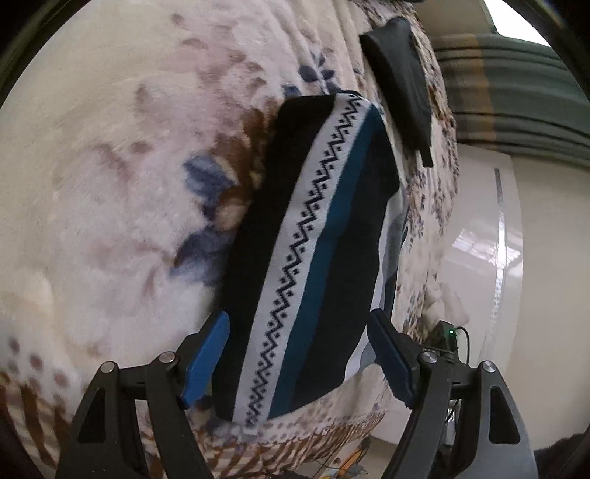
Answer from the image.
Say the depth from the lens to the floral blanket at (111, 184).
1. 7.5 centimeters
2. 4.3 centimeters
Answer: 1.
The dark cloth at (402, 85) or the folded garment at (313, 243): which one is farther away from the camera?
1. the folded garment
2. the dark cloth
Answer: 2.
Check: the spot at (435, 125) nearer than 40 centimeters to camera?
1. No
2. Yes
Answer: 1.
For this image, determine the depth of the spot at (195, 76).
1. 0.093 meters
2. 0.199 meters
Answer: 1.
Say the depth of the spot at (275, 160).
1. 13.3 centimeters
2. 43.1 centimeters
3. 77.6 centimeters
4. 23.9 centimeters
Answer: 1.
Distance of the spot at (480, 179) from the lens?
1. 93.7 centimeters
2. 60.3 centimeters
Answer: 1.
